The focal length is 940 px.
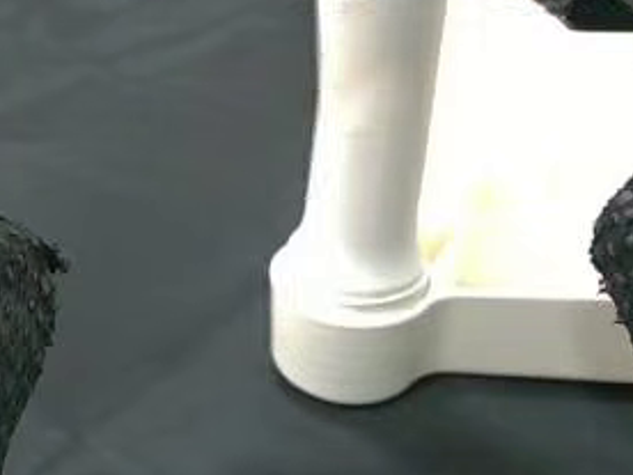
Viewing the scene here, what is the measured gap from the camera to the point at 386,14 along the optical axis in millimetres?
210

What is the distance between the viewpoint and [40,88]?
467 millimetres

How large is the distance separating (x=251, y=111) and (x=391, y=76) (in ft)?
0.779

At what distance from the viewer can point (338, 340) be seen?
261 mm

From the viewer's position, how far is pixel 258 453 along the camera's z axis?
25.8 centimetres

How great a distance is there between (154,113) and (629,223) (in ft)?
1.223

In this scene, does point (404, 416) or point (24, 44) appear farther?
point (24, 44)

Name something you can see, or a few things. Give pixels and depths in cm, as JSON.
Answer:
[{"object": "corner leg", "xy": [372, 166], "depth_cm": 24.2}]

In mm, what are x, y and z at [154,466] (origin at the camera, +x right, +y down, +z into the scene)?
(-43, 60, 249)

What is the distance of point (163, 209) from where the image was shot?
36.9 centimetres

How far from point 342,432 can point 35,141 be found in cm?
22.5

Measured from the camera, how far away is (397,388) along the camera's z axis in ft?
0.902

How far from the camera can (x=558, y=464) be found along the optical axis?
0.262 m

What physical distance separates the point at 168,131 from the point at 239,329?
6.13 inches

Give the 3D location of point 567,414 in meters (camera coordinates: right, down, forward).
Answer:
(0.072, 0.051, 0.278)

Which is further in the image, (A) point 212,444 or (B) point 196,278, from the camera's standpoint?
(B) point 196,278

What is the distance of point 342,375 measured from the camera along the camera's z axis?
26.7cm

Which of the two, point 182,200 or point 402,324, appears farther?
point 182,200
